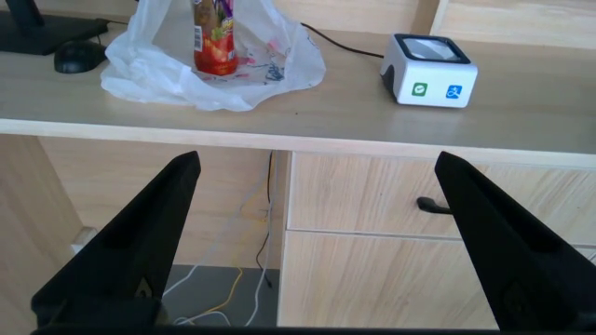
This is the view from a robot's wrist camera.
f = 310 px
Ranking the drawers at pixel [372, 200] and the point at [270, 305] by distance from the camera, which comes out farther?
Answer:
point at [270, 305]
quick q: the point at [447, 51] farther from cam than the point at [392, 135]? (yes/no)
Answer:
Yes.
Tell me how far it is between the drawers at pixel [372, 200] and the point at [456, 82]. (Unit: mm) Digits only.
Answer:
184
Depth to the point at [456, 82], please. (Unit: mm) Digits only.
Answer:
382
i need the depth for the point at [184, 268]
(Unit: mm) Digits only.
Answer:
1209
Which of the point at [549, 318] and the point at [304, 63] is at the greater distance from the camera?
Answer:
point at [304, 63]
